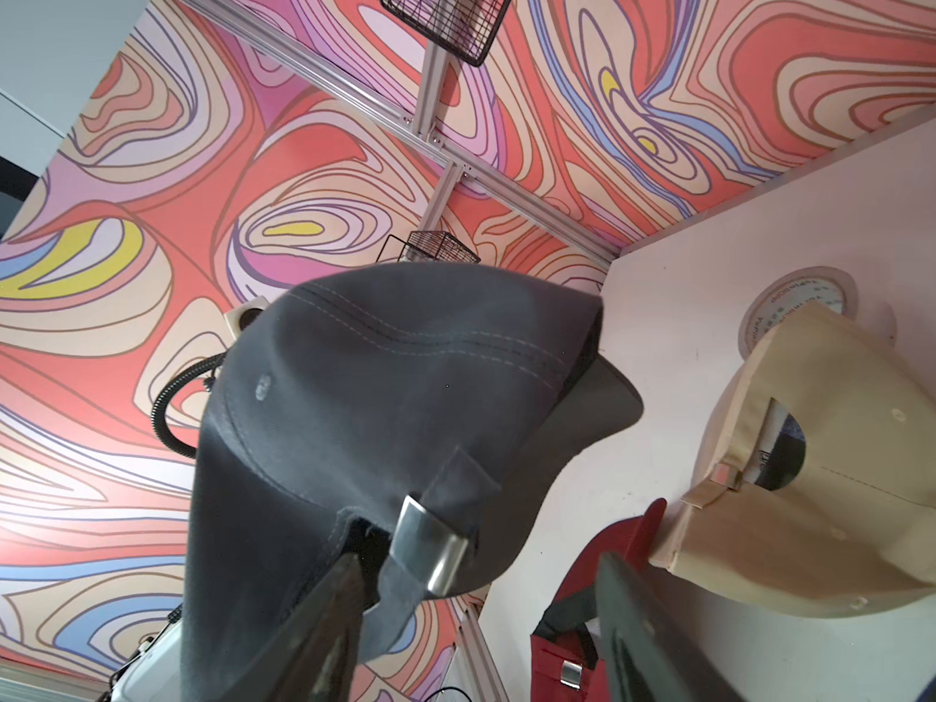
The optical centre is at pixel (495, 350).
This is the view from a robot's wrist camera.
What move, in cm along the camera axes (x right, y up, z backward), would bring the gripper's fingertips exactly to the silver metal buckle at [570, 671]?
(8.6, -24.5, -29.3)
